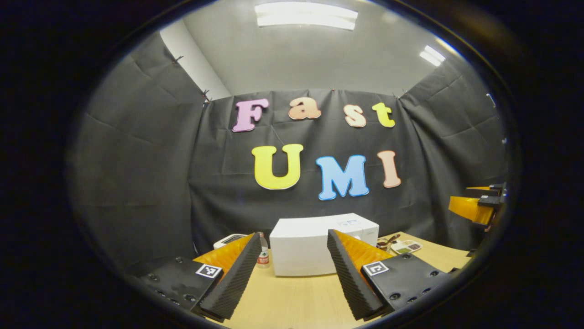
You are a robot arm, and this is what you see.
estimated depth of point [200, 203] - 33.4 inches
camera range to point [288, 231] - 20.8 inches
point [198, 103] distance from viewpoint - 39.5 inches
point [251, 168] depth - 37.1 inches
est. distance point [251, 168] to point [279, 224] - 18.4 inches
camera range gap point [192, 214] over point [279, 224] - 6.8 inches
